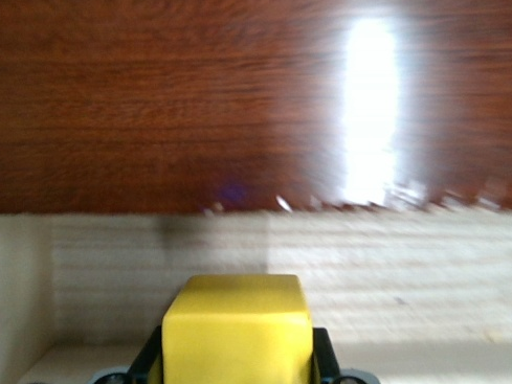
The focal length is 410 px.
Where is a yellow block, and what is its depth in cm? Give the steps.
Location: (236, 358)
Edge pixels: (162, 363), (310, 363)
Apparent size = 310 - 162 = 148 px
True size: about 4.8 cm
Distance = focal length * true size / apparent size = 410 * 4.8 / 148 = 13.3 cm
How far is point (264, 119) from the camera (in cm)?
12.7
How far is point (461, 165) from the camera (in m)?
0.130
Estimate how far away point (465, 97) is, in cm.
12.9
